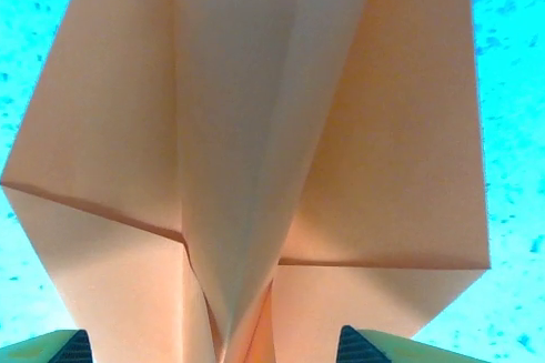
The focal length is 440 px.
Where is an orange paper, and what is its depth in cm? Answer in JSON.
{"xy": [243, 177], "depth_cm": 10.1}
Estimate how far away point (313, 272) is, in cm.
12.0
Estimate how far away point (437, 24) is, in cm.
10.8
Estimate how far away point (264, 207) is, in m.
0.103
